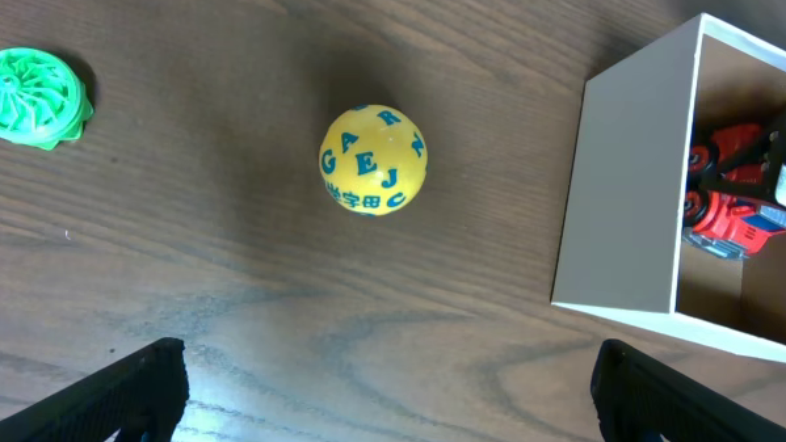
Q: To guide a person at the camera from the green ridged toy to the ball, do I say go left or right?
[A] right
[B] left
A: A
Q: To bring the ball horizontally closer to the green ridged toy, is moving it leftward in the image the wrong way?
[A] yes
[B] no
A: B
